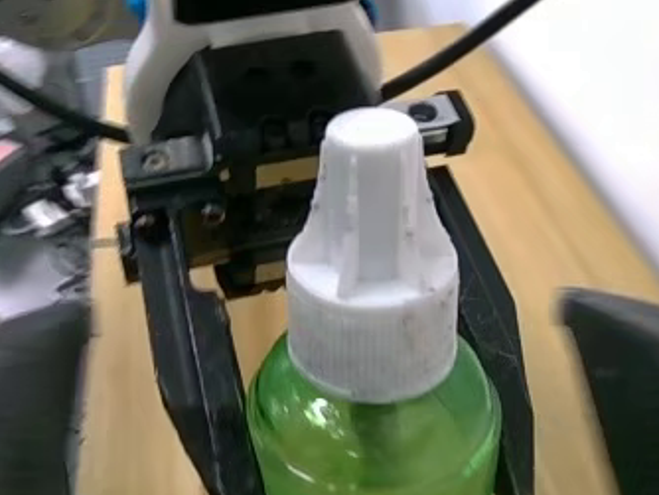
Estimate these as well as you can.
Operator: Next: depth of pixel x=231, y=68 minus depth of pixel x=302, y=423. (Unit: mm)
Robot: By about 50 mm.
Operator: I'd like the distance from the camera to pixel x=350, y=36. (Unit: mm)
Robot: Roughly 178 mm.
Operator: What distance is pixel x=212, y=18 from the camera at? (Unit: mm)
Robot: Somewhere near 146 mm.
